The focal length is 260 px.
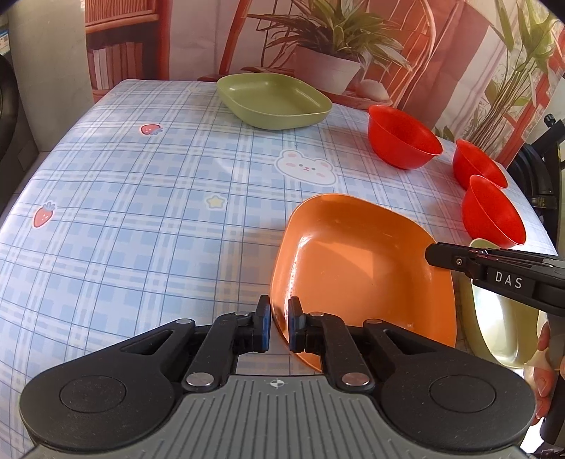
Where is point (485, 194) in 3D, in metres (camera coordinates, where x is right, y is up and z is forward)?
(0.278, 0.062, 0.270)

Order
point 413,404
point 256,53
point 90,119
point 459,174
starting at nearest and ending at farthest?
1. point 413,404
2. point 90,119
3. point 459,174
4. point 256,53

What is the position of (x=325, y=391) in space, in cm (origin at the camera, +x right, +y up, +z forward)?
(1.1, -3.6, 5.6)

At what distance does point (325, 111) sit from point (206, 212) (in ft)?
0.63

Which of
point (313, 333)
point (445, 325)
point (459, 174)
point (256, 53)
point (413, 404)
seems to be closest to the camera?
point (413, 404)

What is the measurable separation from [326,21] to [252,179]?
0.36 meters

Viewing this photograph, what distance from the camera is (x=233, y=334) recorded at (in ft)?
0.28

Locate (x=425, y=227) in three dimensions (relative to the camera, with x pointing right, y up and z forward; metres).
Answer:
(0.155, 0.013, 0.248)

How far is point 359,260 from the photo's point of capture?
20.4cm

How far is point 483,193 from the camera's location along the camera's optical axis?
27.1cm

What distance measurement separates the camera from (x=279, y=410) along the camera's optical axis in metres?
0.05

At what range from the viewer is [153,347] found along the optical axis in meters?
0.08

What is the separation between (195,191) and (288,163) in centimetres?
9.9

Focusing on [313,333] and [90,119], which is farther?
[90,119]

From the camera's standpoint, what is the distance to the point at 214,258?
0.18 m

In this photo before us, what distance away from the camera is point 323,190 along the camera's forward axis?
246mm

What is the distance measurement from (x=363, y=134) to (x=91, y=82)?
53.9 centimetres

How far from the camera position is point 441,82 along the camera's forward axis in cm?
42.5

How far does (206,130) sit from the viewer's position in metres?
0.27

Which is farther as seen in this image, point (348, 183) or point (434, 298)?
point (348, 183)

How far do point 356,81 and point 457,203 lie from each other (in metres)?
0.32

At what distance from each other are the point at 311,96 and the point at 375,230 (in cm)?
22.7

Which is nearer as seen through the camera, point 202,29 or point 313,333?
point 313,333
